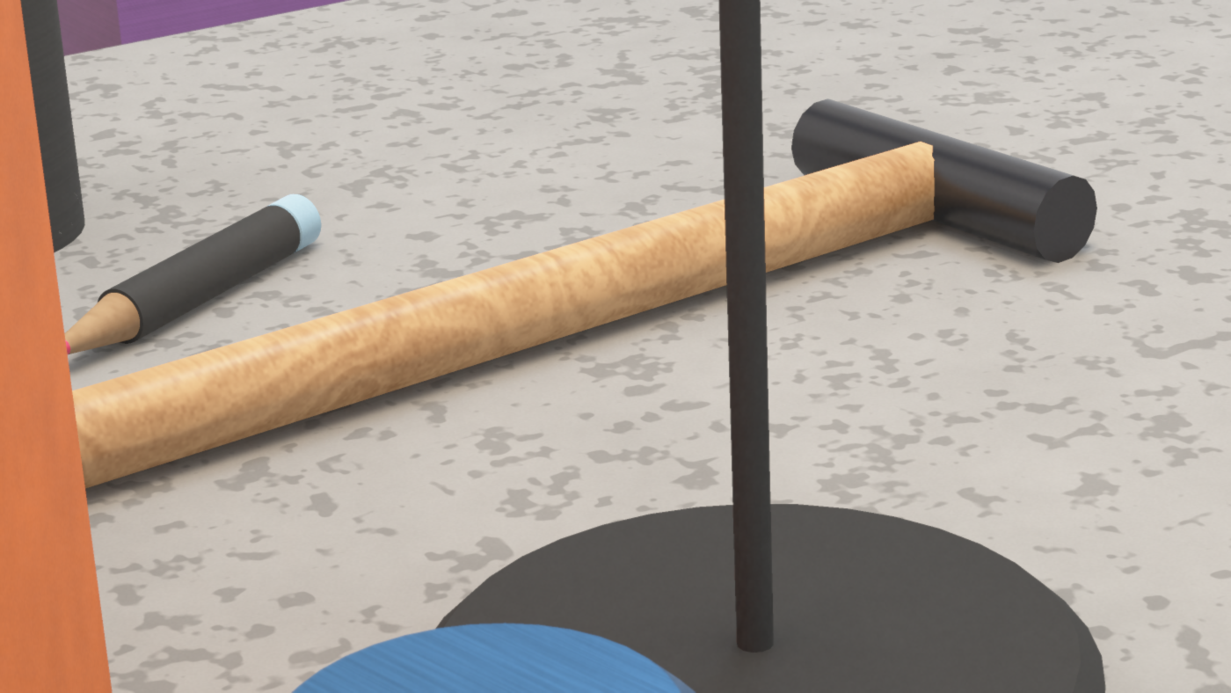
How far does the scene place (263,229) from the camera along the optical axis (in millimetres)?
790

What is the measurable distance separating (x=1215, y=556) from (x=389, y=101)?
450mm

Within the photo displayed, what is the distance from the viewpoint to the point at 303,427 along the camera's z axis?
686 millimetres

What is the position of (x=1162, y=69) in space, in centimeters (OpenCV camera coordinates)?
(20.2, -10.2, 95.7)

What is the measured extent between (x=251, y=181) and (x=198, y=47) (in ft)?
0.590

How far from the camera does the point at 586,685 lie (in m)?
0.284

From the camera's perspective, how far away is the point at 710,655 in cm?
52.6

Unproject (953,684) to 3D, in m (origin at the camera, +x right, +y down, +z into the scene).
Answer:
(0.067, 0.067, 0.511)

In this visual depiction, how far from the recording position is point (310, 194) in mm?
865

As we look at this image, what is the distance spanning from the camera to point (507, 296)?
71.0 centimetres

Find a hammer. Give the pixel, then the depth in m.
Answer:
(581,288), 0.723 m

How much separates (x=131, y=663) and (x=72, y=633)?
80 millimetres

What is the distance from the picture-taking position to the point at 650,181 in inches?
33.96

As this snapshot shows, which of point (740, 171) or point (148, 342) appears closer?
point (740, 171)

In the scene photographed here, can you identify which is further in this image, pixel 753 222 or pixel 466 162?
pixel 466 162

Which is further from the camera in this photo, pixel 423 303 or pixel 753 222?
pixel 423 303

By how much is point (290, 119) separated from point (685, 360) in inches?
11.04

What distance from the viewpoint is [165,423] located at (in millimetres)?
652
